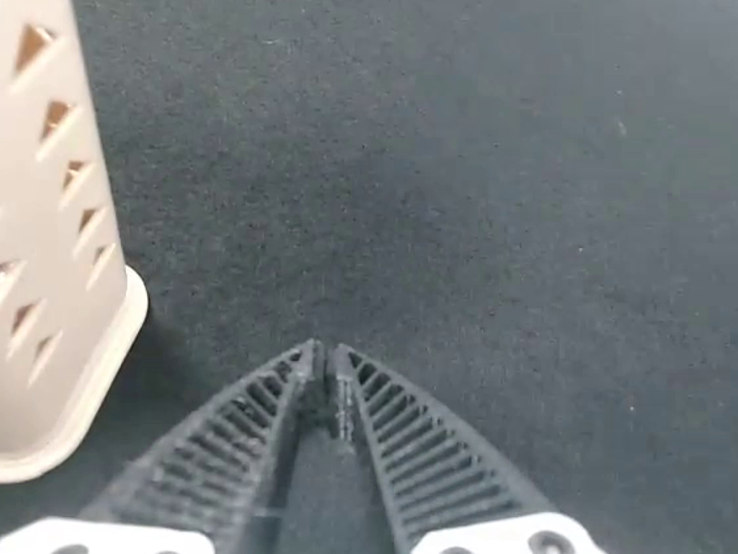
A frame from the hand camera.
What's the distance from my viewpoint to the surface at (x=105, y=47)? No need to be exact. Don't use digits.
Twenty-eight centimetres.
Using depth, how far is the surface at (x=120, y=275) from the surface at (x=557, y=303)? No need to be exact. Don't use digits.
Eighteen centimetres.
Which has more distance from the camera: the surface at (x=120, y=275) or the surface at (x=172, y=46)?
The surface at (x=172, y=46).
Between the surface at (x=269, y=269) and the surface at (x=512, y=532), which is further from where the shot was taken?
The surface at (x=269, y=269).
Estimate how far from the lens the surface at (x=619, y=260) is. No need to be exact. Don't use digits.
Twenty-eight centimetres.
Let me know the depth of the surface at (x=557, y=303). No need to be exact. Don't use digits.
Twenty-six centimetres.
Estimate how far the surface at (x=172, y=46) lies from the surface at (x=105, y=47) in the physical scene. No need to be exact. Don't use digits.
Three centimetres.
